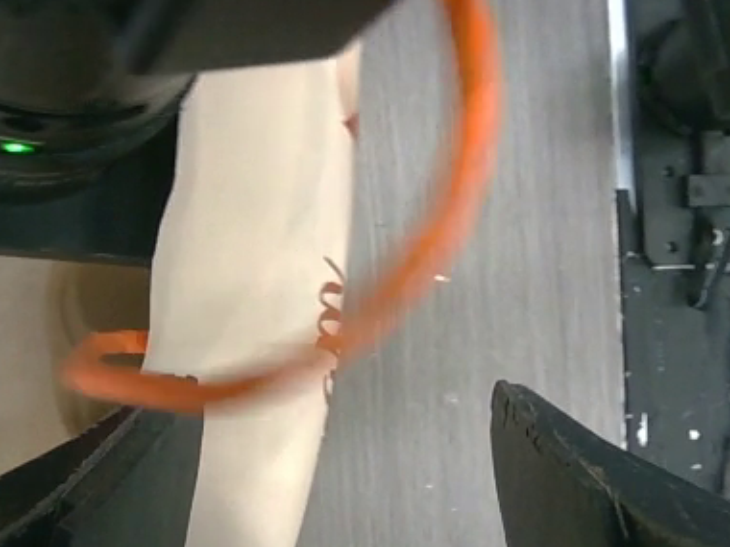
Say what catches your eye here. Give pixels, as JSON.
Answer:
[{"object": "bag wall", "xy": [248, 317]}, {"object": "orange handle", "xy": [460, 164]}]

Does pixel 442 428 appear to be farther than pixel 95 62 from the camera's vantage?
Yes

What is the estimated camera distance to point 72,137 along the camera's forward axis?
0.113 meters

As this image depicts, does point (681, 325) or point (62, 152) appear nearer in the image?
point (62, 152)

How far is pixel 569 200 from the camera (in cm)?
40.8

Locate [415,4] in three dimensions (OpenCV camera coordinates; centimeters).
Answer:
(2.7, -14.4, 40.9)

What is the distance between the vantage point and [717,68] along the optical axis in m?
0.299

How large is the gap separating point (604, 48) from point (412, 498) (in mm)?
263

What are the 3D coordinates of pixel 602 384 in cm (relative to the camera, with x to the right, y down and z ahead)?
(12.8, 6.0, 40.5)

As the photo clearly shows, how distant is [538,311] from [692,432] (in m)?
0.107

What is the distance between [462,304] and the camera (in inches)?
15.90

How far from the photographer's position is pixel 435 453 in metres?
0.400

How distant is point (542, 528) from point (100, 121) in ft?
0.289

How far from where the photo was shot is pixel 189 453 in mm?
137

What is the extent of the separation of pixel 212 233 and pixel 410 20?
28.5 cm

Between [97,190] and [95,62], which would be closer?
[95,62]

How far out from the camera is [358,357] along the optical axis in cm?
40.0

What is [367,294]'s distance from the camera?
0.401m
